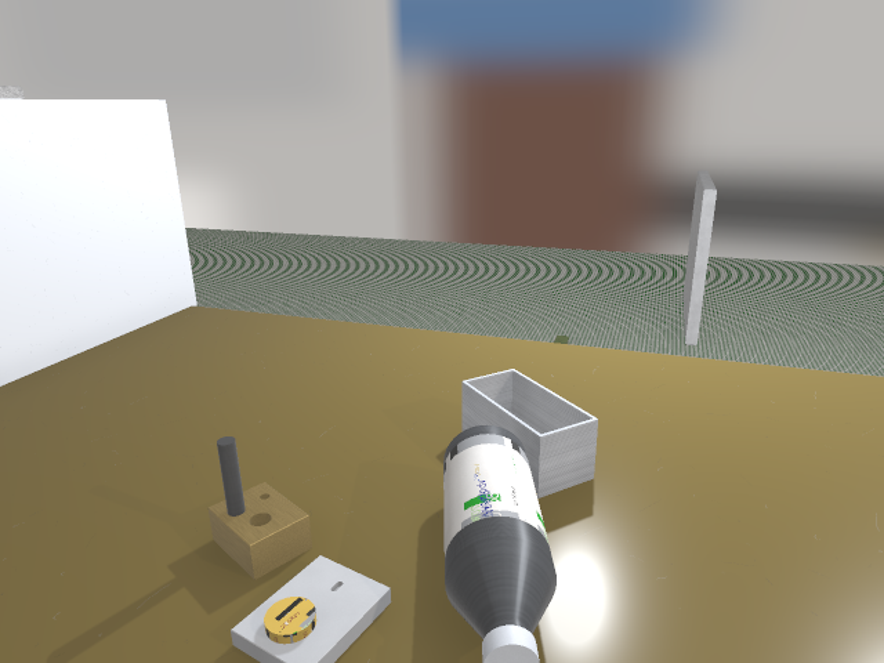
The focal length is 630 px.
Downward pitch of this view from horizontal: 20°
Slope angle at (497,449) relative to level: 11°
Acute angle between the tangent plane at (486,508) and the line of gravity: 79°
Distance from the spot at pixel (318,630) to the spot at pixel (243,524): 10.9 centimeters
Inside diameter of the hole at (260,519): 1.6 centimeters
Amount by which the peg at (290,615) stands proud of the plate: 0.7 centimeters
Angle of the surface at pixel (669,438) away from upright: 90°
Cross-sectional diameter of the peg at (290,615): 3.1 centimeters
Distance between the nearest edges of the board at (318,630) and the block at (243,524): 2.4 centimeters
